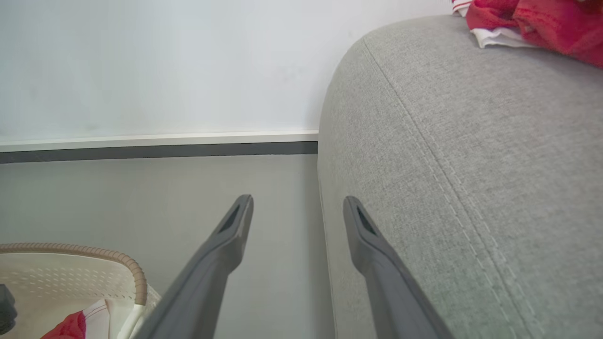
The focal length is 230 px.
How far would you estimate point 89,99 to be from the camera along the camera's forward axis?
1.545 feet

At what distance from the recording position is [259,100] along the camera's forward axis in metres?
0.49

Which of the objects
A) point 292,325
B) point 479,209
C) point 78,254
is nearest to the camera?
point 479,209

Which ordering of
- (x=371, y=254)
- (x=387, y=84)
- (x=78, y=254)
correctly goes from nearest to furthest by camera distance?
(x=371, y=254) → (x=387, y=84) → (x=78, y=254)

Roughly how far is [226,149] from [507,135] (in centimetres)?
55.7

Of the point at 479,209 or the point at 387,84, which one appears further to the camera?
the point at 387,84

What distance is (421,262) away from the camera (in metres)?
0.11

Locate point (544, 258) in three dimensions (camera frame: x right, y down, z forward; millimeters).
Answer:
(93, 27, 81)

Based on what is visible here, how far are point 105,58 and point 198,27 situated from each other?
196 mm

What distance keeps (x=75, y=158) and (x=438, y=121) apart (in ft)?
2.64

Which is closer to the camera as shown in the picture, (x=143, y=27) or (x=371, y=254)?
(x=371, y=254)

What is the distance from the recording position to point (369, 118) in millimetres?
186

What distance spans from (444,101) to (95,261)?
15.74 inches

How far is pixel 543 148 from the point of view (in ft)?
0.34

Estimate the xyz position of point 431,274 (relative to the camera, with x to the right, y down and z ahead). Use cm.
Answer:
(6.1, 4.1, 10.4)

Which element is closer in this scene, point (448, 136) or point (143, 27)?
point (448, 136)

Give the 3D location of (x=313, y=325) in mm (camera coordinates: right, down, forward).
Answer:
(21, 218, 354)

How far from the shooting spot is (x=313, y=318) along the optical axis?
360 millimetres

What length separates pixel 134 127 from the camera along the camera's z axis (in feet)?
1.73

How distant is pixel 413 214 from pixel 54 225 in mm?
664

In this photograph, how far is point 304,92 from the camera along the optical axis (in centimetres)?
47.7

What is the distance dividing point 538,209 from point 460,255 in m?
0.04

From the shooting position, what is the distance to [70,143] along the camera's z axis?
543 mm
